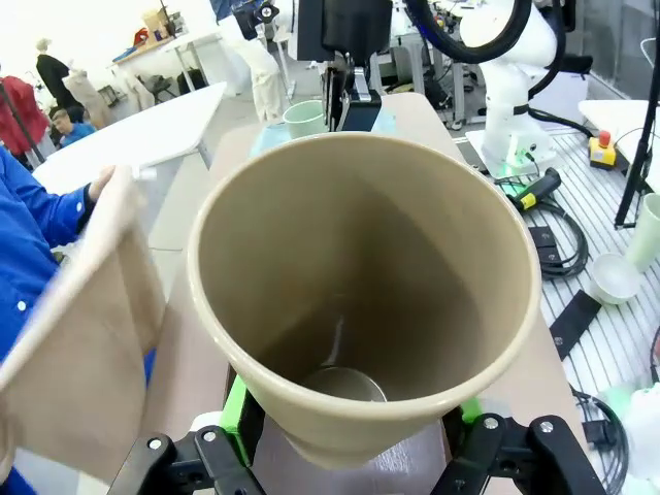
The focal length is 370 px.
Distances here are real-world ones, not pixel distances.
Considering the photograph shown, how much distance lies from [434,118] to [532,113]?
299 millimetres

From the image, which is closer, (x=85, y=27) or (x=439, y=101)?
(x=439, y=101)

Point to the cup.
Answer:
(361, 278)

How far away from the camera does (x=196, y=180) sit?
8.651 feet

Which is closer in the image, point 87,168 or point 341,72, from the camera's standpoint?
point 341,72

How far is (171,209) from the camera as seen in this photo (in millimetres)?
2443

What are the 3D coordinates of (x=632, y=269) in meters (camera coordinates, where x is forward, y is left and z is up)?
(0.564, -0.600, -0.031)

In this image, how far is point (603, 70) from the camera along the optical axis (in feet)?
8.81

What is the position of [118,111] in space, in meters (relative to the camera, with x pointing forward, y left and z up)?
(4.326, 2.903, 1.961)

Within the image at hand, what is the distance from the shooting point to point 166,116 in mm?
1360

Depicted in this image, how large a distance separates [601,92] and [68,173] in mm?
4140

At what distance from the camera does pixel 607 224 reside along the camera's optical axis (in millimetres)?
710

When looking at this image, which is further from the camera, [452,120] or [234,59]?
[234,59]

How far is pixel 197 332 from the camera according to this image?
56.7cm

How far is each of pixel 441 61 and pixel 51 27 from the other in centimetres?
476.7

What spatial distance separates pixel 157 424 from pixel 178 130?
41.56 inches

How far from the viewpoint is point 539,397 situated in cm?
38.9

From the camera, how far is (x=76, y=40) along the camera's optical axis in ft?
11.52
